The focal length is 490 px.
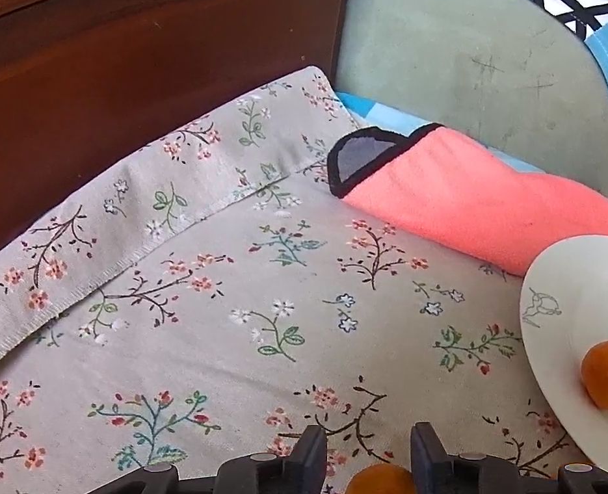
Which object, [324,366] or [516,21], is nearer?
[324,366]

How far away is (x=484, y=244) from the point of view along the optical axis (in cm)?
27.2

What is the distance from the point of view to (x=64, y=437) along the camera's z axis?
0.179m

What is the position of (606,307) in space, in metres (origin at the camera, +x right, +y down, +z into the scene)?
(0.176, 0.031, 0.243)

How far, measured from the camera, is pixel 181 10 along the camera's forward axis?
0.271 m

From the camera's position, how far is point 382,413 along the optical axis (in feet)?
0.637

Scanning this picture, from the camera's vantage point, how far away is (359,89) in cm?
47.8

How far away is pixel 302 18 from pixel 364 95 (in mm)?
123

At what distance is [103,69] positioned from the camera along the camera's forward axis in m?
0.246

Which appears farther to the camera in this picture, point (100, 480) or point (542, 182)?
point (542, 182)

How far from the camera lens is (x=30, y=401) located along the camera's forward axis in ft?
0.628

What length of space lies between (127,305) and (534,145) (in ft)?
1.173

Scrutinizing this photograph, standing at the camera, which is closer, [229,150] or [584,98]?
[229,150]

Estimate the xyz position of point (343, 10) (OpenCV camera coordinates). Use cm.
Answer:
(3.1, -23.2, 43.3)

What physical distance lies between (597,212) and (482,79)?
168mm

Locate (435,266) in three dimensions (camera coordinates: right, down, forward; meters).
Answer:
(0.074, 0.011, 0.270)

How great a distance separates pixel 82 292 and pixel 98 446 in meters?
0.088

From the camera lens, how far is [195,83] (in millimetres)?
314

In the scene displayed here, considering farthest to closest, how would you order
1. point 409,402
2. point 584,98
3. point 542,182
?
point 584,98 > point 542,182 > point 409,402

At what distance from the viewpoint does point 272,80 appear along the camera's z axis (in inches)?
15.29

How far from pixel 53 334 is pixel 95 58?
14.7 cm

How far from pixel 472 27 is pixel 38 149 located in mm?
348

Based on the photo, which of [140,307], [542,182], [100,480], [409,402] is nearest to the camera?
[100,480]
